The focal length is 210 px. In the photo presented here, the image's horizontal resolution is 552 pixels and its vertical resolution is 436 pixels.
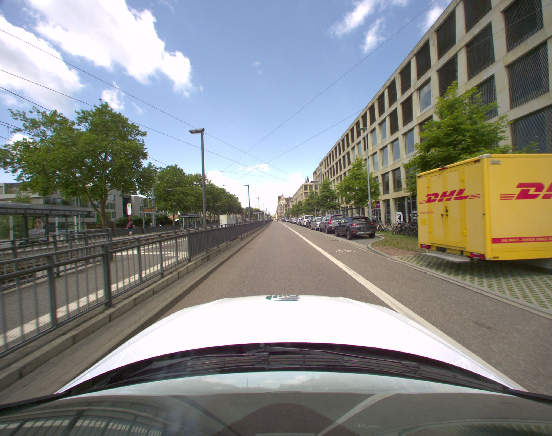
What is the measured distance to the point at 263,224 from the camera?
38.4 metres

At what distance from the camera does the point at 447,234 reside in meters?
5.55

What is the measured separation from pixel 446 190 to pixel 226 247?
326 inches

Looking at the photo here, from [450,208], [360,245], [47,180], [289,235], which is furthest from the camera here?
[47,180]

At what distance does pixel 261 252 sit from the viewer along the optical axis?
29.0 ft

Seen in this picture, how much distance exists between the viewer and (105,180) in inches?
1180

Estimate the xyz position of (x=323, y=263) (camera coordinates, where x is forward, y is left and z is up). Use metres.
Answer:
(6.53, -1.39, -1.45)

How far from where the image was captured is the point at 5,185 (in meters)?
62.3

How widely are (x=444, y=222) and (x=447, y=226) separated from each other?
124 mm

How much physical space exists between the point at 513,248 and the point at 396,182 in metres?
25.5

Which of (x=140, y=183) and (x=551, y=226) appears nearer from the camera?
(x=551, y=226)

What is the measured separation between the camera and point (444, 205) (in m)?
5.59

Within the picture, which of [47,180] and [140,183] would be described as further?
[140,183]

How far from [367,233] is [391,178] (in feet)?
58.6

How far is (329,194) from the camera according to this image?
37039 millimetres

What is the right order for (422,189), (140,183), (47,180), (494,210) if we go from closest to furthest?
(494,210)
(422,189)
(47,180)
(140,183)

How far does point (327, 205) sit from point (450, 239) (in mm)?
31272

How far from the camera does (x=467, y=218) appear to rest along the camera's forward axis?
4.99 m

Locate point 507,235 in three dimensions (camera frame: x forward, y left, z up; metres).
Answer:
(4.62, -5.09, -0.41)

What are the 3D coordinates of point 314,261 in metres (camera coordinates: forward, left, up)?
(6.80, -1.12, -1.45)

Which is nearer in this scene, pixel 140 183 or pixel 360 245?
pixel 360 245

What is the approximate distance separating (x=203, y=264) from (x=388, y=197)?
94.5ft

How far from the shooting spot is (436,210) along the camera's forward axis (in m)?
5.89
